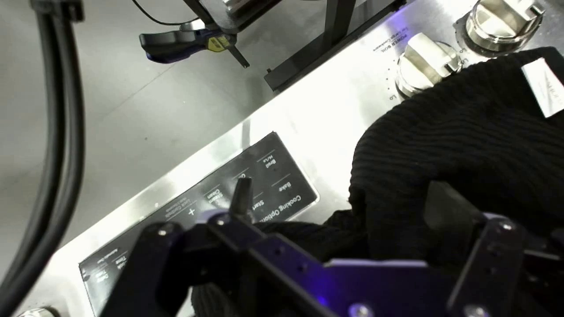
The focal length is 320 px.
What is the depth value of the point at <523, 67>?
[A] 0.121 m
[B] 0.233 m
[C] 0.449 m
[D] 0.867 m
B
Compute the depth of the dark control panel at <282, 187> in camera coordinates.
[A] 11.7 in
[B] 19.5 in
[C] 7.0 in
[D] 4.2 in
A
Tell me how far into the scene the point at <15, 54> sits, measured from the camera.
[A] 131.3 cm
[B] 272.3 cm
A
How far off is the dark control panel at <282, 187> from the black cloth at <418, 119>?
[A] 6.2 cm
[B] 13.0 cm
B
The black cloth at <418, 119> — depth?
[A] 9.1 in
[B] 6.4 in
A
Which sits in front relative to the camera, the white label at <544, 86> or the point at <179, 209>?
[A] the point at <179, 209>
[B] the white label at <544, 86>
B
